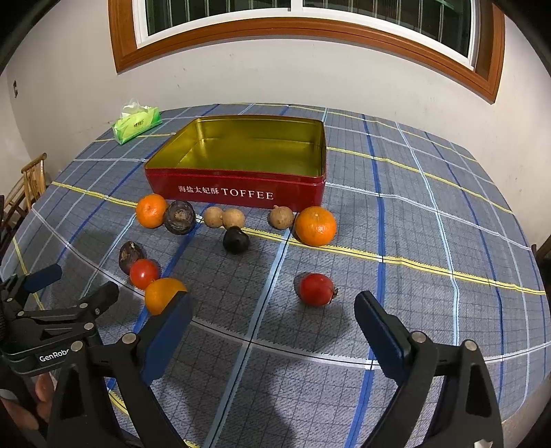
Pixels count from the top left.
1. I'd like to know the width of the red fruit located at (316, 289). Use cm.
2.9
